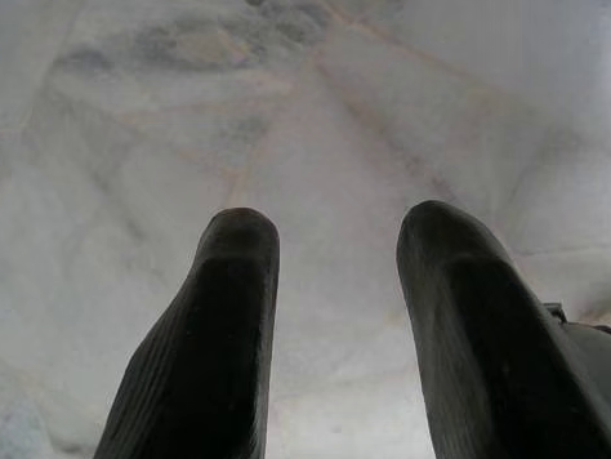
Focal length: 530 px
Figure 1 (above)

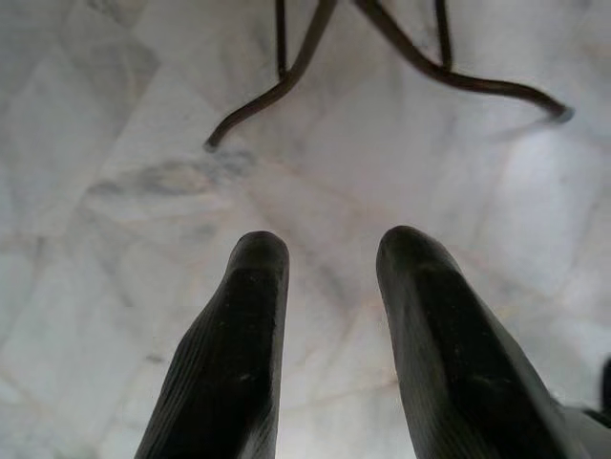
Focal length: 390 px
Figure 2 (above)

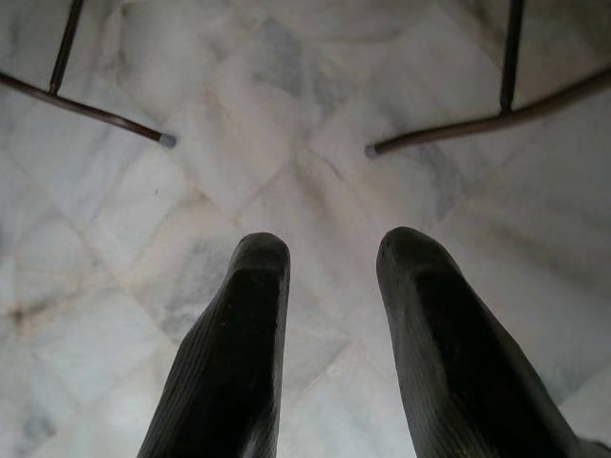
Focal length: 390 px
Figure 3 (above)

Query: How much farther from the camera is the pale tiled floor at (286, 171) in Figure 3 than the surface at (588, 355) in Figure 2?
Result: 163 mm
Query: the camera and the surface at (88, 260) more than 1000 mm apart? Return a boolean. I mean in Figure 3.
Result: False
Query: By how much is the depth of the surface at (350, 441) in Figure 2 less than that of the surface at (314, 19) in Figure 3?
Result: 192 mm
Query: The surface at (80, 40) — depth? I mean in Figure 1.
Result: 711 mm
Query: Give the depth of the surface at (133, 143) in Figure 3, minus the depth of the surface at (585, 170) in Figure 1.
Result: 228 mm
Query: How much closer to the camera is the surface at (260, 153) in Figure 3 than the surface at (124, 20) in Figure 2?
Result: 129 mm
